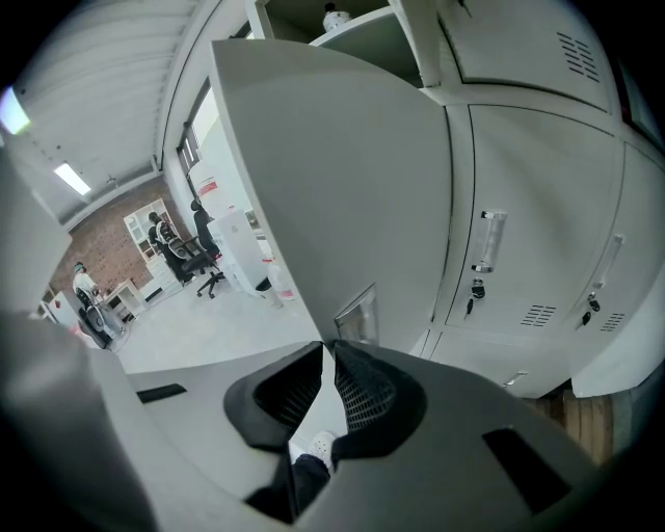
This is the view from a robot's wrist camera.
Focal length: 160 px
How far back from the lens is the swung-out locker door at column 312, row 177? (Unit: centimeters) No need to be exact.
8 centimeters.
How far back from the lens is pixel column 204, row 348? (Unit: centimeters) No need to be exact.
106 centimeters.
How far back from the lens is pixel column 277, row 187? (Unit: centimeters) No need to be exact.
7 centimeters.
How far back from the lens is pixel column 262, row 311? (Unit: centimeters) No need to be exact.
132 centimeters.
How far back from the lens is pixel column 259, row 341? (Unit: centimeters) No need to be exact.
105 centimeters.
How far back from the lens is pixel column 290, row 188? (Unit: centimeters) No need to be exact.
8 centimeters.
